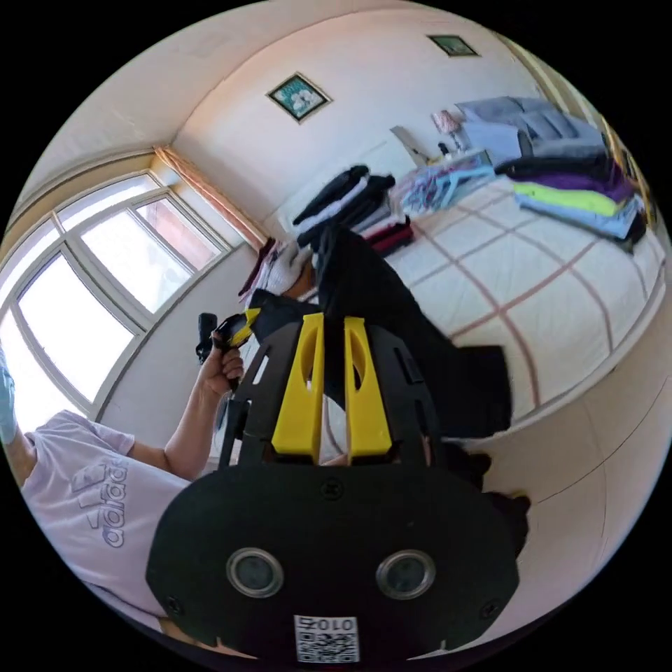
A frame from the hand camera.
depth of the surface at <399, 410>:
71 millimeters.
distance between the surface at <399, 410> and the surface at <269, 406>:
50 millimeters.
the surface at <301, 397> z distance from camera:
75 millimeters.
depth reading for the surface at <278, 198>:
1843 millimeters.
the surface at <503, 329> z distance from camera:
244 millimeters.
camera proximity the surface at <220, 308> vs the surface at <462, 335>:
The surface at <462, 335>.
